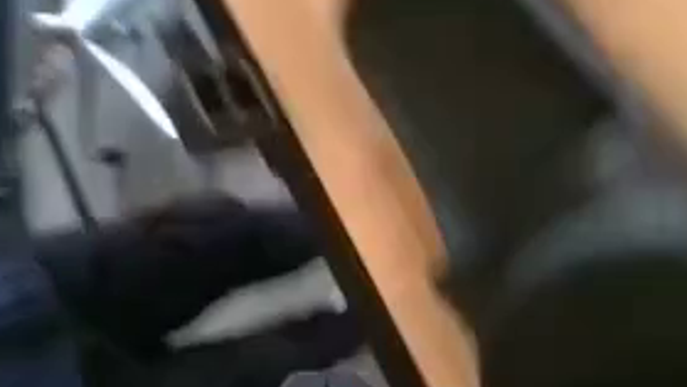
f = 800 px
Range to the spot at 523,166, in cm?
30.8 cm

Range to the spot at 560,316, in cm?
28.6 cm

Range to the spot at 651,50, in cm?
30.6 cm

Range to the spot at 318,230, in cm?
42.3 cm

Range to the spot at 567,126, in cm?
30.0 cm

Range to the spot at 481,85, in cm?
32.0 cm

